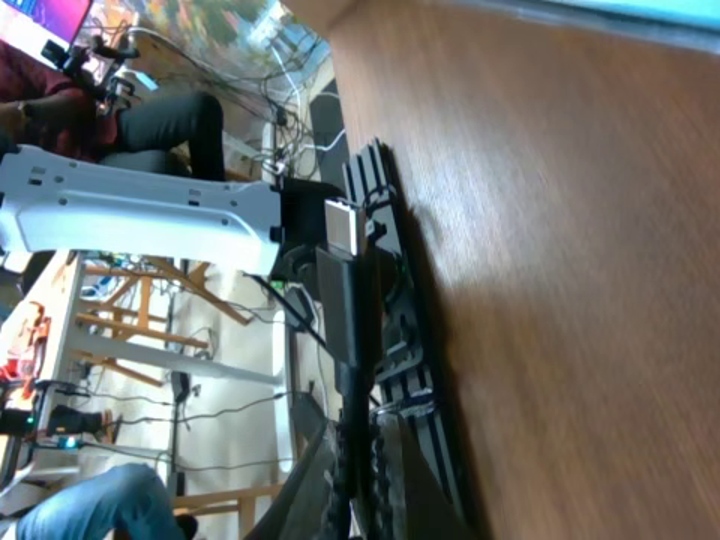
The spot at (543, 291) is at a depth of 398 mm.
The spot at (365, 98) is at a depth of 678 mm.
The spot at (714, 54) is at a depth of 365 mm.
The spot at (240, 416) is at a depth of 2040 mm.
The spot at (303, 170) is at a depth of 2424 mm.
